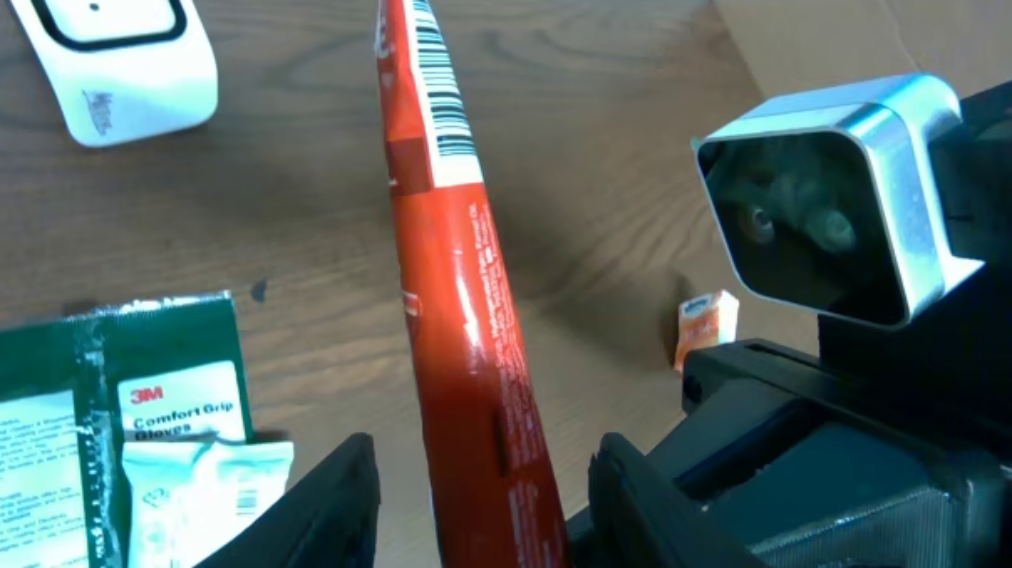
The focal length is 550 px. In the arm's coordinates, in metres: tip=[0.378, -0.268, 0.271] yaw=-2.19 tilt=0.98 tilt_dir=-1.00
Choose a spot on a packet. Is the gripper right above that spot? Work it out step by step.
Packet: at (500, 520)
Spot straight below the gripper: (473, 463)
Offset right in the image ≈ -0.003 m
Offset up in the image ≈ -0.008 m
Image right, in the arm's axes = (cos(yaw), sin(yaw)) = (cos(-2.19), sin(-2.19)) = (-0.580, -0.814)
Image up, in the arm's axes = (-sin(yaw), cos(yaw)) = (0.814, -0.580)
Move = offset right × image right + offset up × image up = -0.003 × (-0.580, -0.814) + (-0.008) × (0.814, -0.580) = (-0.005, 0.007) m
Goal = tip + move = (0.378, -0.268) + (-0.005, 0.007) = (0.373, -0.261) m
Length of the move = √((-0.005)² + 0.007²) = 0.009 m
Lined up (within 0.02 m)? 0.009 < 0.02, so yes
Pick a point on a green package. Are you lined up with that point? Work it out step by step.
Green package: at (61, 387)
Spot straight below the gripper: (473, 463)
Offset right in the image ≈ -0.104 m
Offset up in the image ≈ 0.051 m
Image right, in the arm's axes = (cos(yaw), sin(yaw)) = (cos(-2.19), sin(-2.19)) = (-0.580, -0.814)
Image up, in the arm's axes = (-sin(yaw), cos(yaw)) = (0.814, -0.580)
Move = offset right × image right + offset up × image up = -0.104 × (-0.580, -0.814) + 0.051 × (0.814, -0.580) = (0.102, 0.055) m
Goal = tip + move = (0.378, -0.268) + (0.102, 0.055) = (0.480, -0.213) m
Length of the move = √(0.102² + 0.055²) = 0.116 m
Lined up (within 0.02 m)? 0.116 ≥ 0.02, so no
